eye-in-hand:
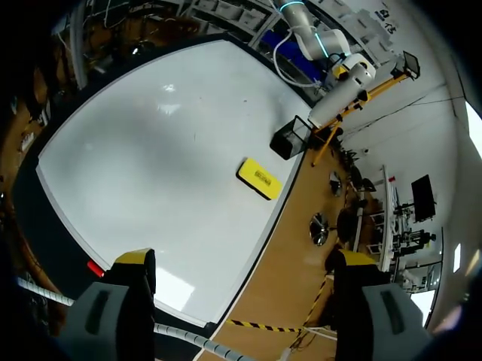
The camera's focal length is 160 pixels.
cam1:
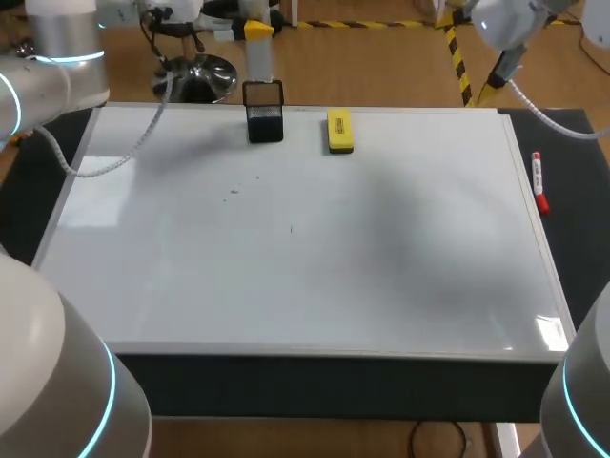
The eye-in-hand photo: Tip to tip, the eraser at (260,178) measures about 0.11 m.
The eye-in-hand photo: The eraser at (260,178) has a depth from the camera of 0.36 m.
